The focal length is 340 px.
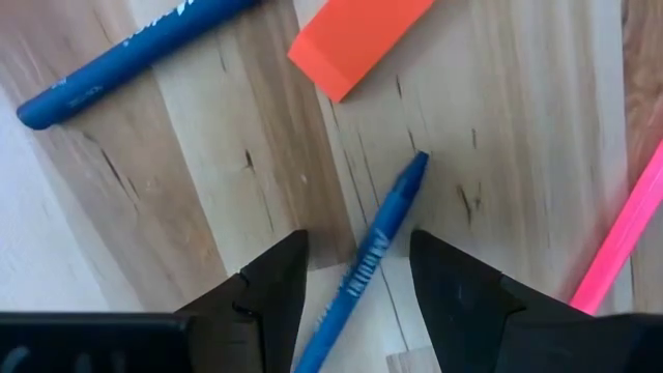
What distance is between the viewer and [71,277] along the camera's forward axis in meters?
0.11

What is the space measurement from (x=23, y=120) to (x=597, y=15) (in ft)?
0.51

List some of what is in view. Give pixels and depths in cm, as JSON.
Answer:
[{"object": "blue crayon", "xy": [375, 254], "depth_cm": 10.3}, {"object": "orange-red eraser", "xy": [357, 45], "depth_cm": 8.8}, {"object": "pink stick", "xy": [618, 230], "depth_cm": 10.3}]

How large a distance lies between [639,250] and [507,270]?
0.04 metres

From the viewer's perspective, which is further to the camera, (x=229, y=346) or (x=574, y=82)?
(x=574, y=82)

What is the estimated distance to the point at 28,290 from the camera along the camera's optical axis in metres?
0.11

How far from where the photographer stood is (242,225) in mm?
103

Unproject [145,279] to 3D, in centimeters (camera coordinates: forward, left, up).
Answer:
(10.8, 6.1, -2.9)

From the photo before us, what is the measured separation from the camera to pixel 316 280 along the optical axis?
10.9 centimetres

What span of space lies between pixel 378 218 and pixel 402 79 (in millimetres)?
40

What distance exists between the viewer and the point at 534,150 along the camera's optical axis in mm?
97

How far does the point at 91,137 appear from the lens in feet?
0.31

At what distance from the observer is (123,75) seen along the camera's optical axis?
88 mm

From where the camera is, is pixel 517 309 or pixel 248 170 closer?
pixel 517 309

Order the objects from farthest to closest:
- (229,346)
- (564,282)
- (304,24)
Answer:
1. (564,282)
2. (304,24)
3. (229,346)

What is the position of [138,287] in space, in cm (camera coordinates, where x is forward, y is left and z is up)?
(10.9, 6.4, -3.2)

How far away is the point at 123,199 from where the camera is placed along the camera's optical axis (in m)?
0.10

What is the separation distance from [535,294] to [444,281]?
20mm
